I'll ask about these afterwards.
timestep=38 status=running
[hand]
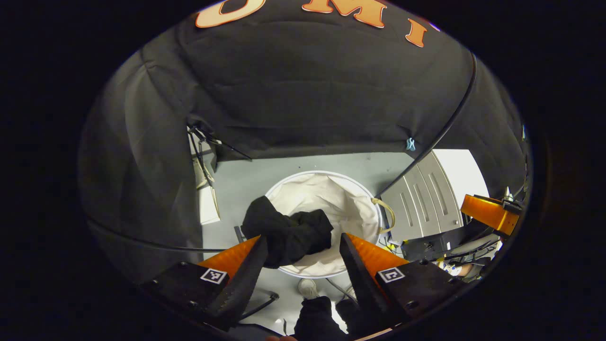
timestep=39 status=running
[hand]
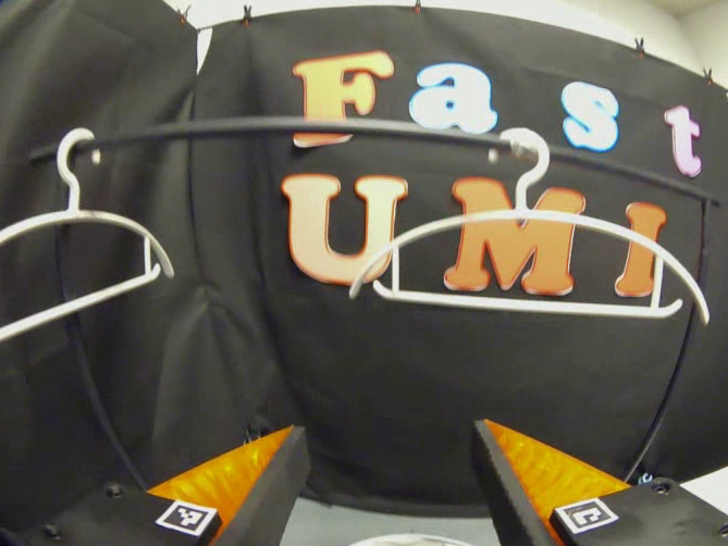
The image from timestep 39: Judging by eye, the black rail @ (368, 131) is 28.4 cm from the camera.
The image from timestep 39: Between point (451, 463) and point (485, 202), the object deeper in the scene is point (451, 463).
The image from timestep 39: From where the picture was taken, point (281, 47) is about 89.6 cm away.
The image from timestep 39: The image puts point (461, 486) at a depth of 108.2 cm.
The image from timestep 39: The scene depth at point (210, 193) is 98.3 cm.
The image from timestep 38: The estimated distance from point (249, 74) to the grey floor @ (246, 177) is 78.6 cm.
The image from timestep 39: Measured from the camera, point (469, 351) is 95.9 cm away.
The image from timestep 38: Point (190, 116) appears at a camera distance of 63.2 cm.
